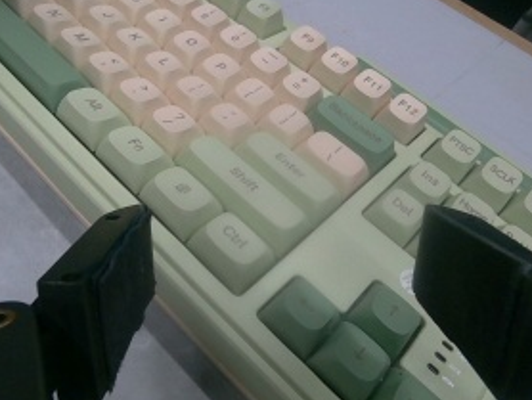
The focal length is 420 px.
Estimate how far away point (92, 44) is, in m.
0.164
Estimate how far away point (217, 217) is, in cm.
12.9
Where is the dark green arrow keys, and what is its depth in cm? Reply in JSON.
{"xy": [354, 343], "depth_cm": 11.4}
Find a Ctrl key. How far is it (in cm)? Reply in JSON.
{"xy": [234, 244], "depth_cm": 12.5}
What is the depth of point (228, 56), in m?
0.182
